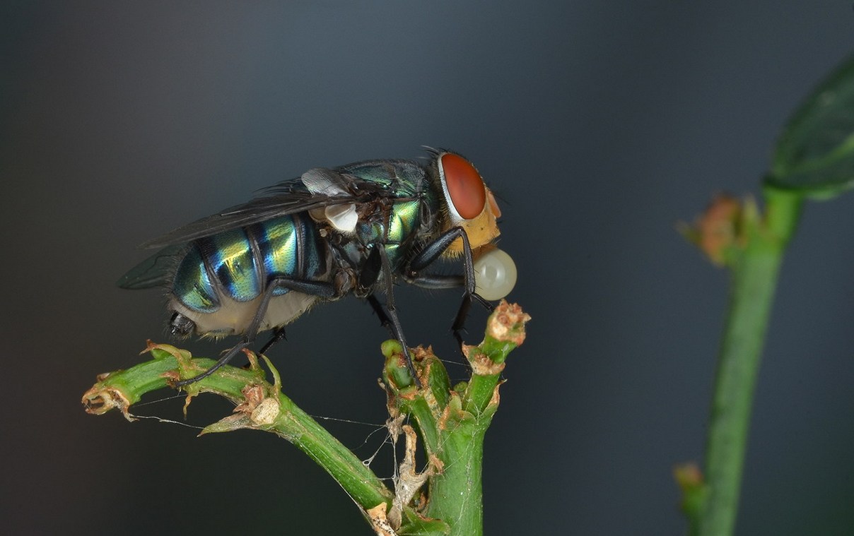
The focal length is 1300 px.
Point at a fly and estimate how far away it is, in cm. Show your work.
Position in the image: (329, 248)
Opposite edges: (121, 286), (497, 214)
Span in the image = sqrt((497 - 121)^2 + (286 - 214)^2) = 383 px
Physical span: about 1.1 cm
Depth = focal length * physical span / span in the image = 1300 * 1.1 / 383 = 3.7 cm
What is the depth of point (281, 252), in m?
0.036
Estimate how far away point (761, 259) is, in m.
0.022
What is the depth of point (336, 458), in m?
0.029
